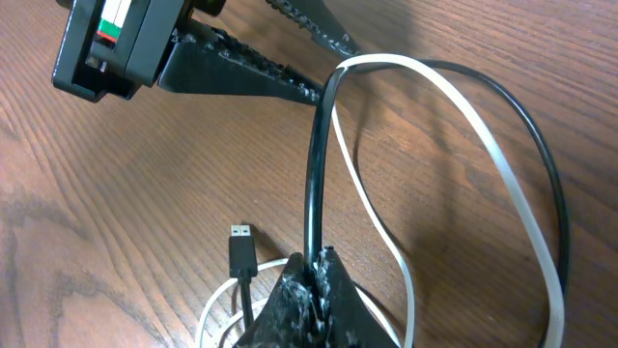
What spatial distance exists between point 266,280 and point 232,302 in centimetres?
2.4

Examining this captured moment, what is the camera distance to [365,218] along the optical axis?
18.5 cm

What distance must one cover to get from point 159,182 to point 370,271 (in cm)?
16.2

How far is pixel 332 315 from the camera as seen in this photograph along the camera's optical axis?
67mm

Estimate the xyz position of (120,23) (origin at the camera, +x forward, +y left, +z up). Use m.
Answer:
(0.096, 0.057, 0.046)

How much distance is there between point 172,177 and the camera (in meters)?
0.23

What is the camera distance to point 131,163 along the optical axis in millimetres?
244

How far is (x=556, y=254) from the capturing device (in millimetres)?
156

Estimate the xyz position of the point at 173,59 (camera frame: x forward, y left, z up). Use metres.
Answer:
(0.104, 0.044, 0.038)

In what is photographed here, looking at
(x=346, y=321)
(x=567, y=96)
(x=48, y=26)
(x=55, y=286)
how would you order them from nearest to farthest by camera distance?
1. (x=346, y=321)
2. (x=567, y=96)
3. (x=55, y=286)
4. (x=48, y=26)

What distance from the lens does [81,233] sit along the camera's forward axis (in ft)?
0.76

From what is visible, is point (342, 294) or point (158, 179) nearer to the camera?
point (342, 294)

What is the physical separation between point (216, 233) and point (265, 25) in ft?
0.58

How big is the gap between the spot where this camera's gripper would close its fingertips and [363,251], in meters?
0.09

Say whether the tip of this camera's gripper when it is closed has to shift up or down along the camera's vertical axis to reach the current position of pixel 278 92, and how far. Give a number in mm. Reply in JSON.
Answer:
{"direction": "up", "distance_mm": 69}

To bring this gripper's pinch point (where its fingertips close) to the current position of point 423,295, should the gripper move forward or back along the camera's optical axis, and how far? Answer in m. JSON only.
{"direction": "forward", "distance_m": 0.068}

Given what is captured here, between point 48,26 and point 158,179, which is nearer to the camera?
point 158,179

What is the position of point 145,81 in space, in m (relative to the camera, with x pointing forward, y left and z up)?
(0.104, 0.054, 0.030)

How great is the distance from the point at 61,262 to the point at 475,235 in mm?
276

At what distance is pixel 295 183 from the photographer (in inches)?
8.03

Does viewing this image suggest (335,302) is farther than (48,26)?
No

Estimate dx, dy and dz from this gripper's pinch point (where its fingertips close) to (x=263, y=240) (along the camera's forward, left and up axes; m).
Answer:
(0.100, 0.027, -0.007)

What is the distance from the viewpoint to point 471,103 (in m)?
0.20

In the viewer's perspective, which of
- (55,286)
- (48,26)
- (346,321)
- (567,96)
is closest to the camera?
(346,321)

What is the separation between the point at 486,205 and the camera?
172 mm

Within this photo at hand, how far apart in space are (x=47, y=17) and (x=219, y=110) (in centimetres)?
28.4

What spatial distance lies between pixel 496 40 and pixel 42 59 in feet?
1.39
